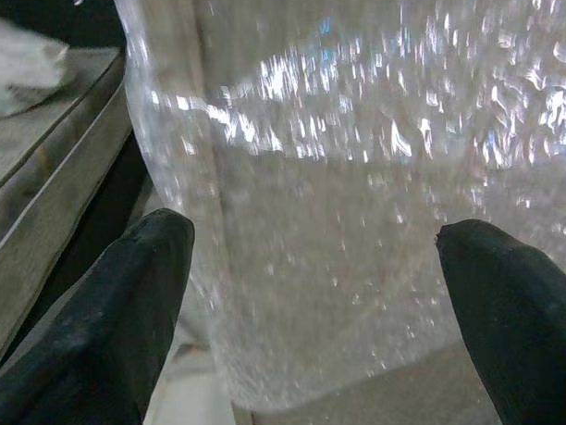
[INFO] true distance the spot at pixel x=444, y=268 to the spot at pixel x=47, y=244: 872 mm
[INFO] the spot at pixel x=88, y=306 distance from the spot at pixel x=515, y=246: 82 mm
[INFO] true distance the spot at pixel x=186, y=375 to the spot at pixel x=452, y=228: 874 mm
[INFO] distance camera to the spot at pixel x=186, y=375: 851 mm
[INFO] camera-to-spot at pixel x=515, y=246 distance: 78 mm
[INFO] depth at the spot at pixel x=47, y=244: 790 mm
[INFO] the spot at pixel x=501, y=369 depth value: 75 mm
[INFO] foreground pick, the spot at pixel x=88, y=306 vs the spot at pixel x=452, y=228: the spot at pixel x=88, y=306
